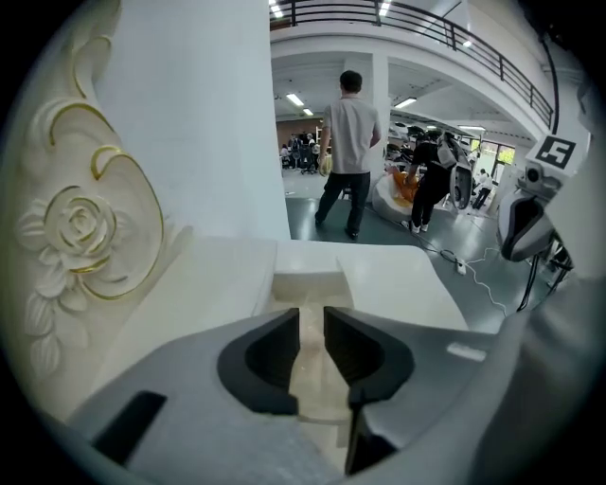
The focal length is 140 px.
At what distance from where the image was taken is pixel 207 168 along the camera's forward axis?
0.644ft

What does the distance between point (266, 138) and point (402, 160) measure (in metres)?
2.57

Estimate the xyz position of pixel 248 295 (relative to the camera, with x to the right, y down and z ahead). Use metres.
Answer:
(-0.051, 0.048, 0.120)

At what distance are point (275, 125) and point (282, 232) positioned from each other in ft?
1.60

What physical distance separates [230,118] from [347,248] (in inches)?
14.88

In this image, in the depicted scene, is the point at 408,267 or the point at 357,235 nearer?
the point at 408,267

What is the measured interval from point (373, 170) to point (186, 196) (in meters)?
2.62

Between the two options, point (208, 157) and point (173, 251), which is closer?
point (173, 251)

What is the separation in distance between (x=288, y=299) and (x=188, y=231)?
17.0 cm

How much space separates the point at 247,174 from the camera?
33.3 centimetres

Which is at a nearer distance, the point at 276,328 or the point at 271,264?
the point at 276,328

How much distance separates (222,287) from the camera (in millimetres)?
125

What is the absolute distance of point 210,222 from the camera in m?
0.22

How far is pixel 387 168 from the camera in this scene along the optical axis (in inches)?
85.34

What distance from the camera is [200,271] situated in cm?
13.9

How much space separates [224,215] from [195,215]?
0.249 feet

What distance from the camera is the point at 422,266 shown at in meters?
0.24

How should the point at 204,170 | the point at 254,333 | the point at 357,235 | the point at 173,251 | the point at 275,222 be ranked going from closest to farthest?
the point at 254,333, the point at 173,251, the point at 204,170, the point at 275,222, the point at 357,235

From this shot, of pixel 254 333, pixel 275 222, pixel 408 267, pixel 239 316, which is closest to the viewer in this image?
pixel 254 333

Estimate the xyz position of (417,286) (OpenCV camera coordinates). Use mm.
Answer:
(198, 79, 210)

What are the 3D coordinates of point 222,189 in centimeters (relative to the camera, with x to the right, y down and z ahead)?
(-15.9, -10.1, 24.5)

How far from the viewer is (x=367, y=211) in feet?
7.23

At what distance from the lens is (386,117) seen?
1557 mm
